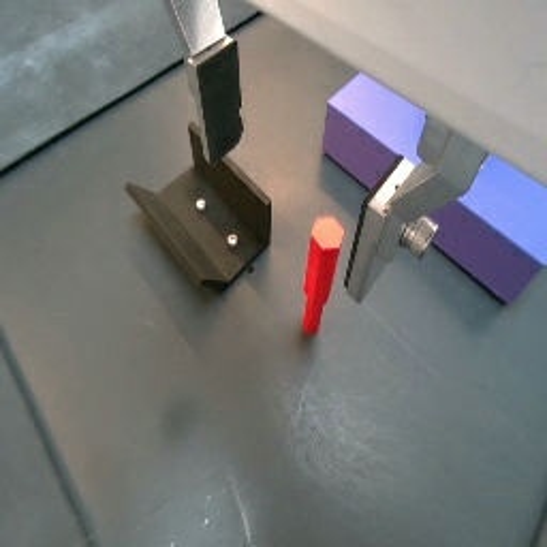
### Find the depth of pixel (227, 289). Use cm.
32.0 cm.

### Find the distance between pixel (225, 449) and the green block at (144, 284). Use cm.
I'd need a view that shows the green block, and this one doesn't.

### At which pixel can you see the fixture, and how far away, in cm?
(204, 221), 34.8 cm

